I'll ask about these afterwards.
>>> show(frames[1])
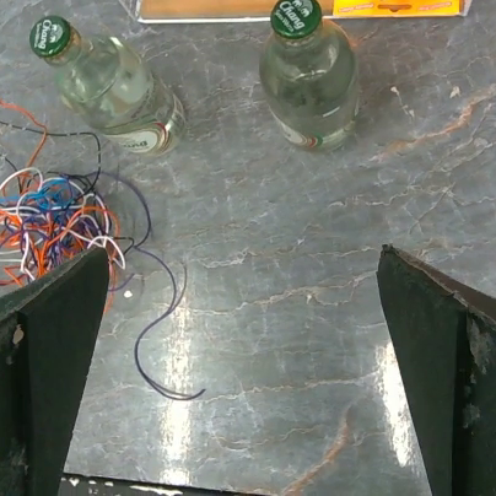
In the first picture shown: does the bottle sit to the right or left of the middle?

Left

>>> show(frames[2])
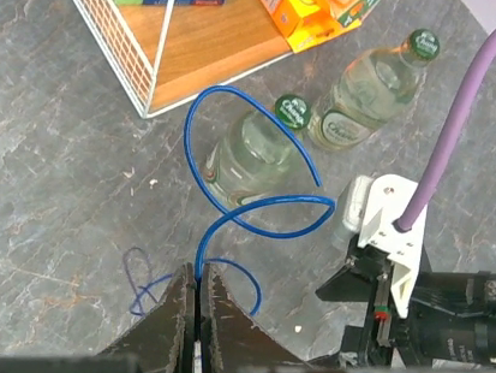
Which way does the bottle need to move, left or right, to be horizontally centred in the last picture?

Left

